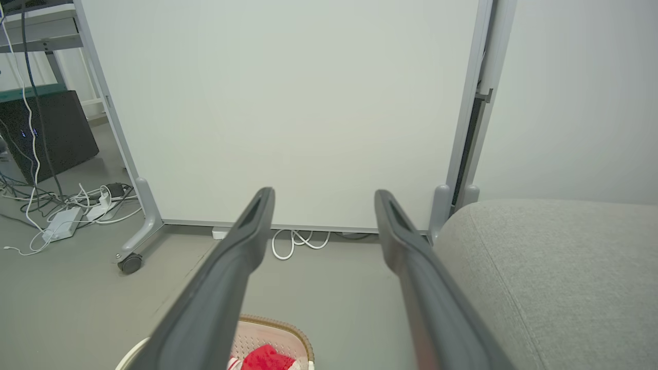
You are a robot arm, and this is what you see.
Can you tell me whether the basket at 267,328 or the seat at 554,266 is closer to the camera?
seat

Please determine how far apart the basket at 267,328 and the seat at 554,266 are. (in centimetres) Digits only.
44.7

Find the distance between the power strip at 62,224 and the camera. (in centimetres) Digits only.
97.7

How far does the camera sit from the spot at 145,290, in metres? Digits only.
0.709

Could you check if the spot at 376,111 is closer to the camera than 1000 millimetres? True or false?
True

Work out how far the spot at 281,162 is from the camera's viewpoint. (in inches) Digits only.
29.0

